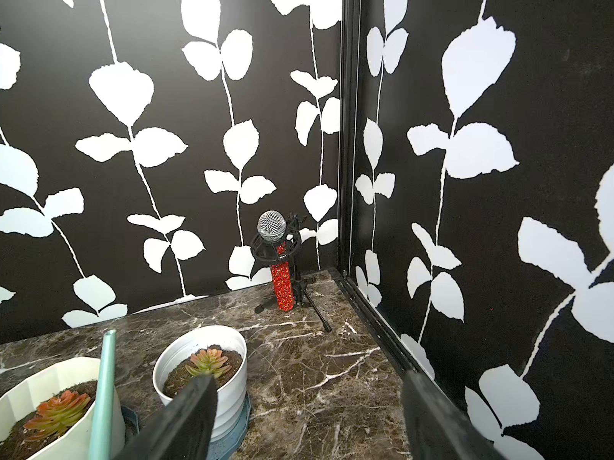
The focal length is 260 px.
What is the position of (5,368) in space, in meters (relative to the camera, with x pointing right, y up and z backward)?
(-0.616, -0.263, -0.515)

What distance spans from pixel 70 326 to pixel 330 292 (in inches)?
26.19

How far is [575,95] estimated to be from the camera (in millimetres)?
257

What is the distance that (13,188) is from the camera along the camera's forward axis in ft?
1.652

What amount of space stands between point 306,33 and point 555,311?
2.052ft

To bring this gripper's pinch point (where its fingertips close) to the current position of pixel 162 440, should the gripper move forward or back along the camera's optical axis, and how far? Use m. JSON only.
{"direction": "back", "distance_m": 0.033}

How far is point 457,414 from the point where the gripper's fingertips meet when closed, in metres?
0.048

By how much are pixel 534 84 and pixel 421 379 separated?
0.352 meters

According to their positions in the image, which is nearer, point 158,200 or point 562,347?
point 562,347

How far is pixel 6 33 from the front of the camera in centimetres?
42.4

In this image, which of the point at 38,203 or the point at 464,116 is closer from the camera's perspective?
the point at 464,116

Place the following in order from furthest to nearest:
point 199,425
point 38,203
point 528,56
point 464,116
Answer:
point 38,203 > point 464,116 > point 528,56 > point 199,425

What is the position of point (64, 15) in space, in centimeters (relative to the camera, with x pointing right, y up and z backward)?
(-40.6, 33.5, -43.7)

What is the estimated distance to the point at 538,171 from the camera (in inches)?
11.62

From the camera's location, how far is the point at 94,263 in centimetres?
60.3

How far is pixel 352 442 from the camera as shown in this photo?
0.383 m

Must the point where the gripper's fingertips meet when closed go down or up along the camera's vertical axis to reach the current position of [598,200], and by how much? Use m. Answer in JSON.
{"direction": "up", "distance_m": 0.080}

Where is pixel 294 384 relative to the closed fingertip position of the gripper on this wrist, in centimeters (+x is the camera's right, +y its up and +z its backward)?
(-2.4, -21.2, -37.3)

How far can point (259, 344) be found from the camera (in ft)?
1.798

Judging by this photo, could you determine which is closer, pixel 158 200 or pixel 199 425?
pixel 199 425

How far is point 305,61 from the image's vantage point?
586mm

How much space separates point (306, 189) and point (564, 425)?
59.7 cm

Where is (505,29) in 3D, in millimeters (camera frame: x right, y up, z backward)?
(230, 217, -305)

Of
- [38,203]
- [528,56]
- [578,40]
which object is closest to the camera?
[578,40]

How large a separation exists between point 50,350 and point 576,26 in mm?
965

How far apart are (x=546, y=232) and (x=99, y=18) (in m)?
0.737

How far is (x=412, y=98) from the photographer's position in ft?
1.504
